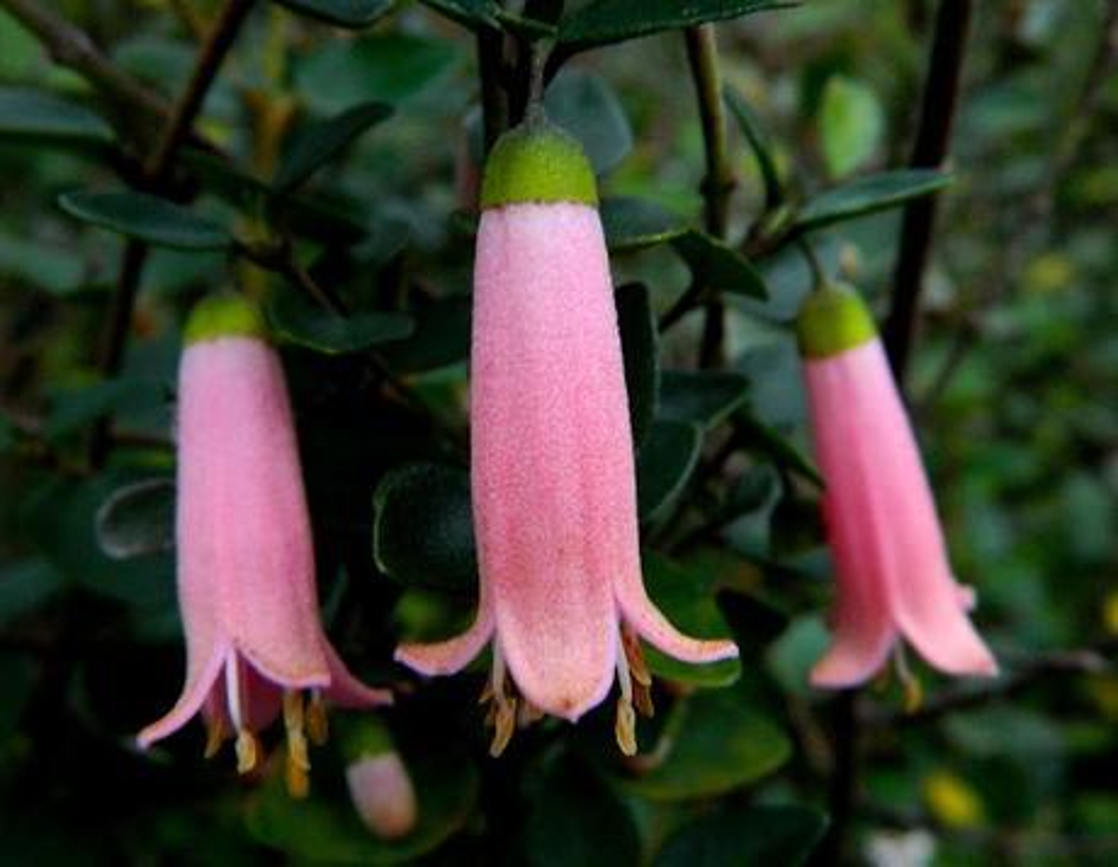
Q: Length of the pink bell-shaped flower @ <552, 455>? No need to be exact.
A: about 3 cm
